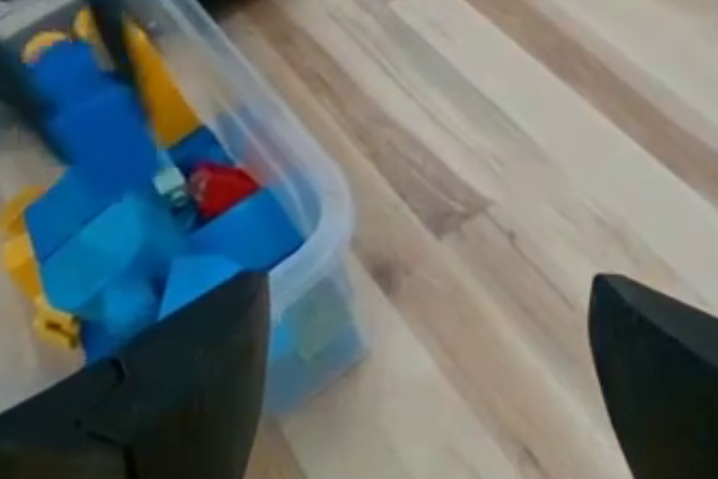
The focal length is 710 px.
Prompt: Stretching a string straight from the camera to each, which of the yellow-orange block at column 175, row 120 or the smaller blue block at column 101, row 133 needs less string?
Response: the smaller blue block

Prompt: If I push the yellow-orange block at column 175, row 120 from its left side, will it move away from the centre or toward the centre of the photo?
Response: toward the centre

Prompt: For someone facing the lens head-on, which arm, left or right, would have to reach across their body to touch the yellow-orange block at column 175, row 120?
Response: left

